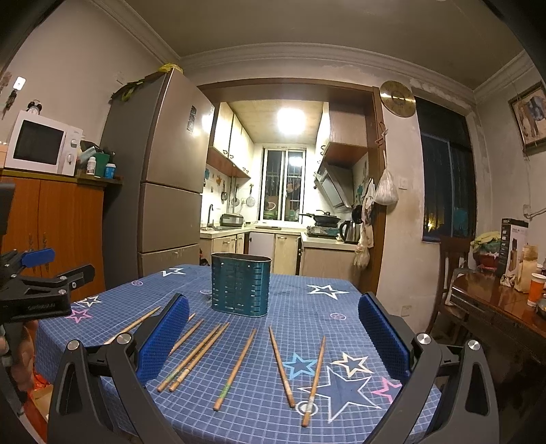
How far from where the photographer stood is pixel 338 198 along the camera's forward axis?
249.8 cm

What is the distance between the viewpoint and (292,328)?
0.436m

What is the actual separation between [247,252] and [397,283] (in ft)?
7.537

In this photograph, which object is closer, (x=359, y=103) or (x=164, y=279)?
(x=164, y=279)

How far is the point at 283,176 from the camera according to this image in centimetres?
374.7

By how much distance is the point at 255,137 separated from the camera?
132.60 inches

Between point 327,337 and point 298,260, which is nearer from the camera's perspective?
point 327,337

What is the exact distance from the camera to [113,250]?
95.1cm

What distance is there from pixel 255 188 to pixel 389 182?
8.800ft

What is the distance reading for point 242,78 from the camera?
57.47 inches

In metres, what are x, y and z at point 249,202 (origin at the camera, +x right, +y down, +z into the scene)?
(-0.402, -0.548, 3.713)

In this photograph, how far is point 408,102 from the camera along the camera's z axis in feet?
4.118

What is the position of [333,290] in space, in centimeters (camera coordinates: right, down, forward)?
(22.3, 20.8, 72.1)

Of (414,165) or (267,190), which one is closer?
(414,165)

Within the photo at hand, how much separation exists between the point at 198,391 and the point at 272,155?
3888mm

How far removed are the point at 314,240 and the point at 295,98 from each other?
1.330m

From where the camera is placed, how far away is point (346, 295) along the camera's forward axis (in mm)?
663

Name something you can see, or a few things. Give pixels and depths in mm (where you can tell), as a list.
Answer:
- side table [495, 301]
- wooden chair [450, 273]: 1242 mm
